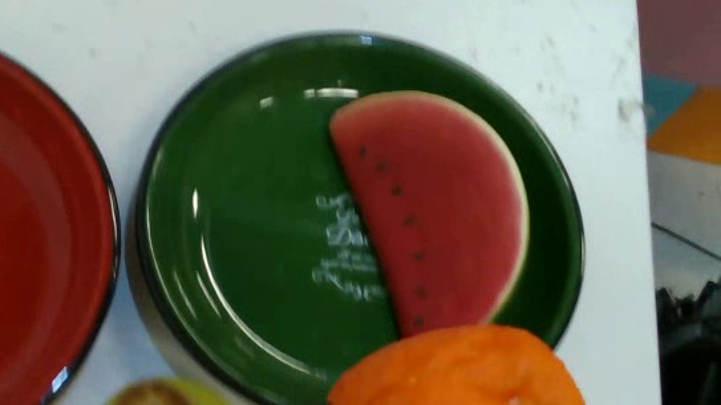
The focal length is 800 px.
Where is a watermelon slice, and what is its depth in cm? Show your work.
Pixel: (433, 177)
Endpoints: (368, 229), (519, 176)
Span in the image = √((519 - 368)² + (229 - 176)²) = 160 px
Actual span ≈ 8.0 cm
Depth = focal length × actual span / span in the image = 800 × 8.0 / 160 = 40.0 cm
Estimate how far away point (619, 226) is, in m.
0.449
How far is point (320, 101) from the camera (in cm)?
44.7
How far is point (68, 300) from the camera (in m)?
0.375
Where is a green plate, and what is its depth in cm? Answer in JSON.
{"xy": [262, 272], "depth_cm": 40.9}
